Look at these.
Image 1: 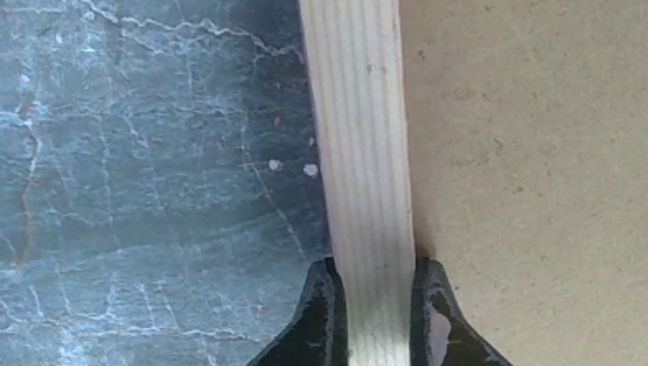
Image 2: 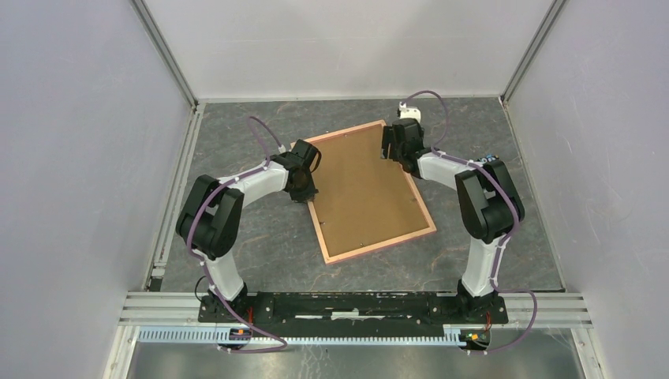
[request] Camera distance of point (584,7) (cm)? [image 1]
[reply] Roughly 13.1cm
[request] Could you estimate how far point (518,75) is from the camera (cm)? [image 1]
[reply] Roughly 13.7cm
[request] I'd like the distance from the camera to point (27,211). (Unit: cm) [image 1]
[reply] Roughly 14.4cm
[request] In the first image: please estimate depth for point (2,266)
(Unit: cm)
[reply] Roughly 15.0cm
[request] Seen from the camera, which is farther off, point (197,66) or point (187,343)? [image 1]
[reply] Point (187,343)
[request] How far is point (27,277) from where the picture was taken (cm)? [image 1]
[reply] Roughly 15.2cm
